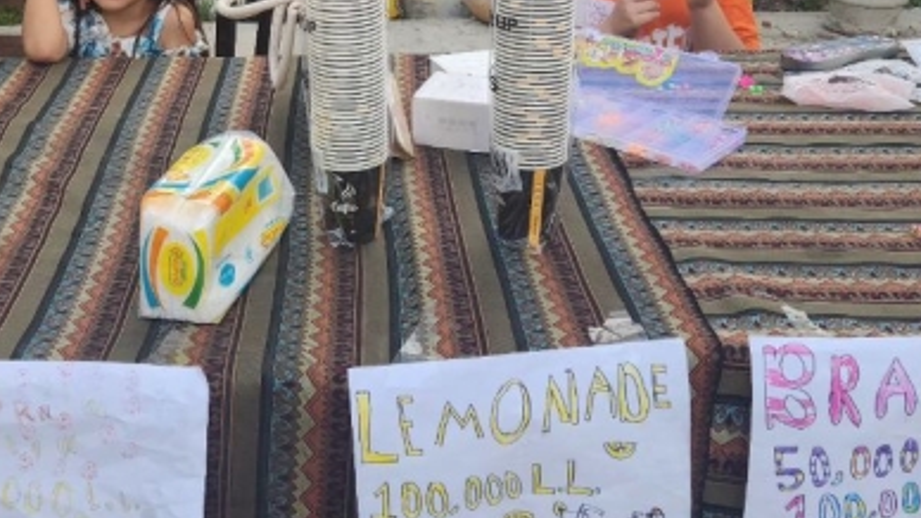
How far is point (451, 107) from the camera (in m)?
1.890
